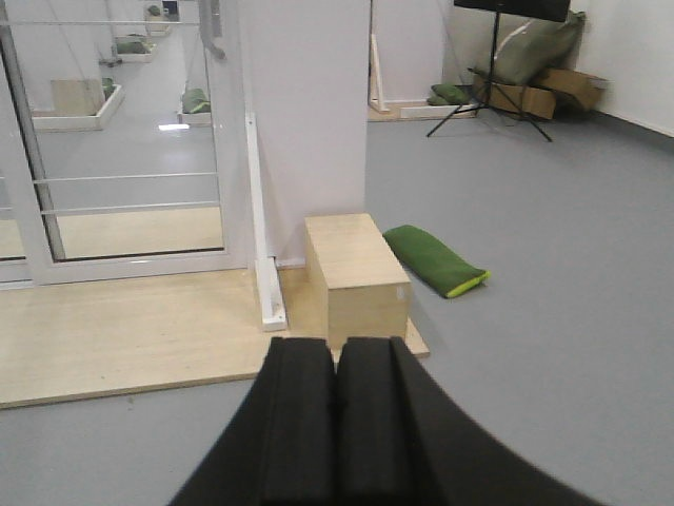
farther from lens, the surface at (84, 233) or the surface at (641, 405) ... surface at (84, 233)
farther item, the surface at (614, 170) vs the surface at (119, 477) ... surface at (614, 170)
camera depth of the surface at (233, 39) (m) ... 1.67
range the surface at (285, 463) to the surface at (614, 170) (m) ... 3.37
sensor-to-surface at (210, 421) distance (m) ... 1.28
